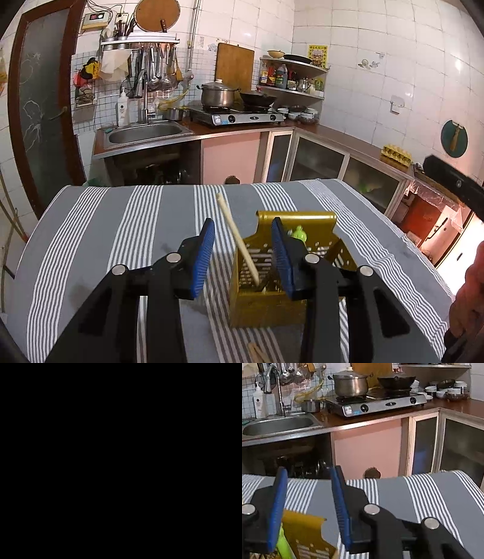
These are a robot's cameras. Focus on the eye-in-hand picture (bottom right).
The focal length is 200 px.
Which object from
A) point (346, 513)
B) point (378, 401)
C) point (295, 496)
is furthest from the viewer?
point (378, 401)

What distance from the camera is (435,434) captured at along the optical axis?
157.2 cm

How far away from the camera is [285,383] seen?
1.31 metres

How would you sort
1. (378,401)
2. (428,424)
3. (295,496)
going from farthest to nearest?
1. (428,424)
2. (378,401)
3. (295,496)

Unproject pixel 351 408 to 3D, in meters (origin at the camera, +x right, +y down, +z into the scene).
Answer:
(-0.065, -0.323, 1.213)

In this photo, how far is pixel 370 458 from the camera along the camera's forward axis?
1408mm

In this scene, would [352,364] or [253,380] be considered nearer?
[253,380]

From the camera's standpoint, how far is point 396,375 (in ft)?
4.62

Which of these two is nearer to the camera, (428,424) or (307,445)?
(307,445)

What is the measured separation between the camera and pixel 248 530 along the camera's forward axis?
6.8cm

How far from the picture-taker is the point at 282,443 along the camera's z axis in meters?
1.10

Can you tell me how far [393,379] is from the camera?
4.574 feet

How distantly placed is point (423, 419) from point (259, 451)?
3.777 ft

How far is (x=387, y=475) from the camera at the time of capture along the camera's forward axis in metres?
1.58

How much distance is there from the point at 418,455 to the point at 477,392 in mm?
878

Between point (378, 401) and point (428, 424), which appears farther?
point (428, 424)

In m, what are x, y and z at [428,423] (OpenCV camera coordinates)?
(0.516, -0.262, 1.495)

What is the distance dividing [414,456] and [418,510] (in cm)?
110.9

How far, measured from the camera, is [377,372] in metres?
1.71

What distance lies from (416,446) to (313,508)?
117.8 centimetres

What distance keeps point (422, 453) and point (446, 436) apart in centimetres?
24.1

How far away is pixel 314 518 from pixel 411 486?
1.264ft

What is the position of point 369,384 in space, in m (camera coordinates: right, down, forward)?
(0.076, -0.645, 1.647)
